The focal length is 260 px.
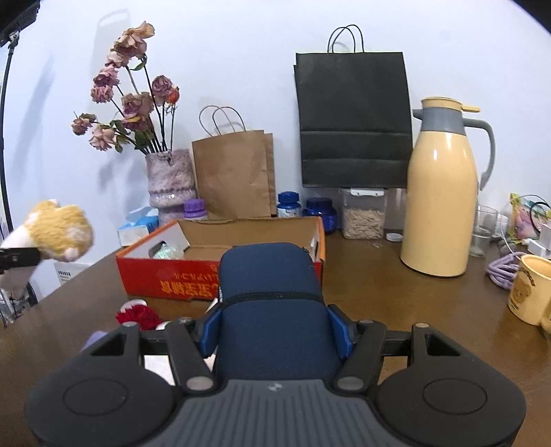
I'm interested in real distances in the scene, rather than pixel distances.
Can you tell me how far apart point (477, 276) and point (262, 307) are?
17.53 inches

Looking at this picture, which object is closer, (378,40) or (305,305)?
(305,305)

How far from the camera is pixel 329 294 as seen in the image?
1.202 ft

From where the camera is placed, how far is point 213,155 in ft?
1.969

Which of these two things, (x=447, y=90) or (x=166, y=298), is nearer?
(x=166, y=298)

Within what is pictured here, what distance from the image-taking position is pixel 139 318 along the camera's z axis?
26.4 cm

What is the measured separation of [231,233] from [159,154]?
0.275 meters

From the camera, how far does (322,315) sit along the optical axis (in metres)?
0.119

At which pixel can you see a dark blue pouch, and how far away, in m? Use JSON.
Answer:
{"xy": [272, 296], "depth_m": 0.127}

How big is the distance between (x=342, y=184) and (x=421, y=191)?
0.190 meters

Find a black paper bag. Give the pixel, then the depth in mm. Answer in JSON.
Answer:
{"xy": [353, 120], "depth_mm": 479}

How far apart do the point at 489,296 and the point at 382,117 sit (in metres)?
0.408

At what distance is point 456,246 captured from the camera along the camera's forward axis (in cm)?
35.3

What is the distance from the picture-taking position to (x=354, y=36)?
0.476m

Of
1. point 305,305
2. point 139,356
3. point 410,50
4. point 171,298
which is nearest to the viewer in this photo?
point 139,356

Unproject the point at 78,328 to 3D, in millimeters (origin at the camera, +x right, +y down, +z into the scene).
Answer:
(-295, 121, 282)

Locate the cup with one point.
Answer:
(532, 291)

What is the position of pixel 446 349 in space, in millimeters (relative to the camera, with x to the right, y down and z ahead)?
(58, 35, 68)

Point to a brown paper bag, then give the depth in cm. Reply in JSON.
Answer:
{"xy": [234, 172], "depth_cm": 59.4}

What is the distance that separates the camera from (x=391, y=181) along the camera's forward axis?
0.498 meters

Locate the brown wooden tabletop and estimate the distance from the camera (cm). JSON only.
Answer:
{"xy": [396, 296], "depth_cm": 34.4}

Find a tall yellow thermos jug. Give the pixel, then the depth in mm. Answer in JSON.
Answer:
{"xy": [439, 199], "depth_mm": 343}

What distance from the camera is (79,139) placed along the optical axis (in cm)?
70.1
